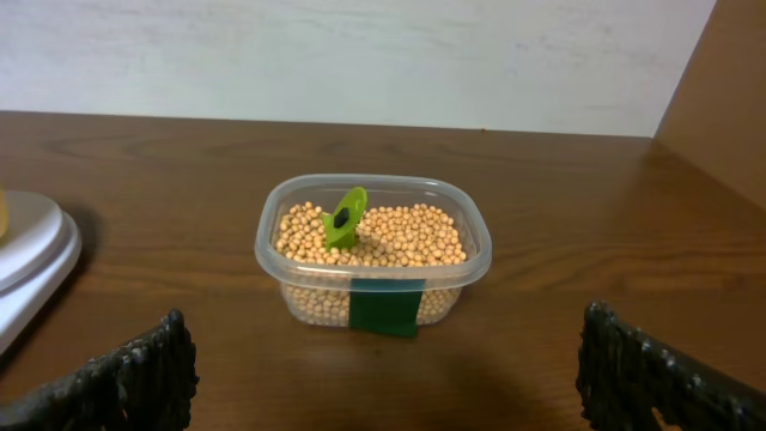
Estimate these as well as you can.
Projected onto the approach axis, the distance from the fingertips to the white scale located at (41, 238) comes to 17.7 centimeters.
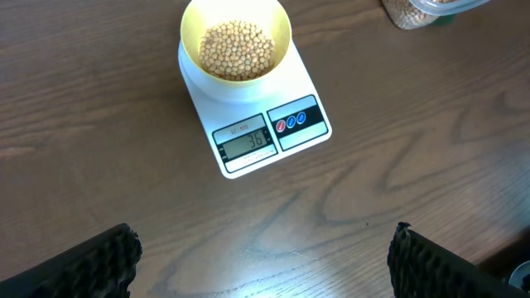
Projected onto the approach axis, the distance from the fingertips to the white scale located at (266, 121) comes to 24.7 centimeters.
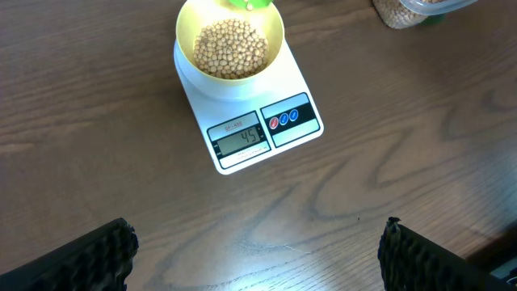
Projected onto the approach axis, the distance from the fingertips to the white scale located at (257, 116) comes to 24.7 centimeters.
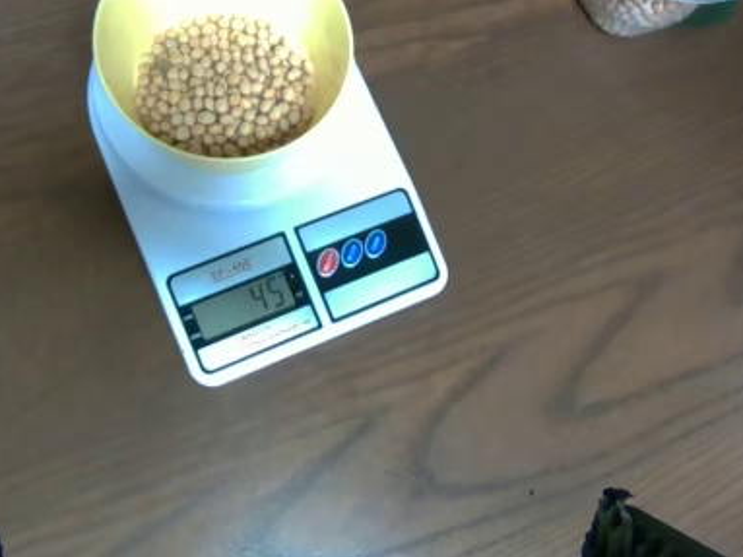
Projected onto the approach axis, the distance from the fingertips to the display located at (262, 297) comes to 23.1 centimeters.
